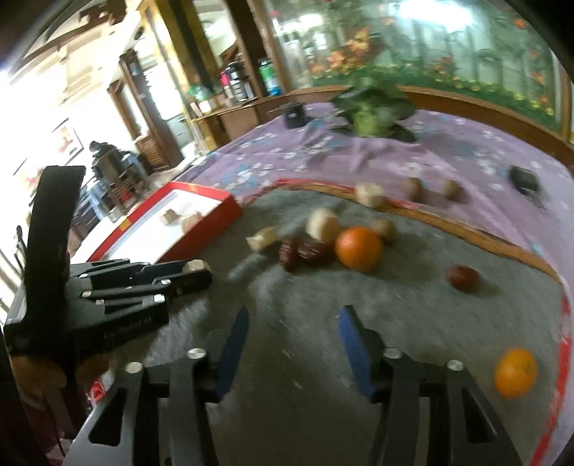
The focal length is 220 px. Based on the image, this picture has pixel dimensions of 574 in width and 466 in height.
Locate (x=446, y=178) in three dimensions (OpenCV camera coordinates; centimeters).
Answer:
(18.6, -9.1, 20.2)

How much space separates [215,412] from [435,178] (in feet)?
1.055

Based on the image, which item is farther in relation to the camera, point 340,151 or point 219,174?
point 219,174

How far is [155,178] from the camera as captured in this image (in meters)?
3.219

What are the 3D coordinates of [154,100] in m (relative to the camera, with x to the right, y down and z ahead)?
(-2.201, -2.518, 2.429)

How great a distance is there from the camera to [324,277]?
17.8cm

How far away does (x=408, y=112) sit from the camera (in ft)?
0.889

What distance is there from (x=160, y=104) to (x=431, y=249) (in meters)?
4.394

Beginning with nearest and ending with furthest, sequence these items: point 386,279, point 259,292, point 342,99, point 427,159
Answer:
1. point 386,279
2. point 259,292
3. point 427,159
4. point 342,99

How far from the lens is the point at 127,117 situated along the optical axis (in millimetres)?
2889

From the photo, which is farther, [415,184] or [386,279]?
[415,184]

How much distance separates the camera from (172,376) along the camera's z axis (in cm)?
6.0

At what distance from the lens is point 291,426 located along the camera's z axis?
108mm

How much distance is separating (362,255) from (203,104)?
2.137 meters

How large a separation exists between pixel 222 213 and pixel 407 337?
0.733 feet

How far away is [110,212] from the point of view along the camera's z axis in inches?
105.22

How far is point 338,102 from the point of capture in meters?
0.328
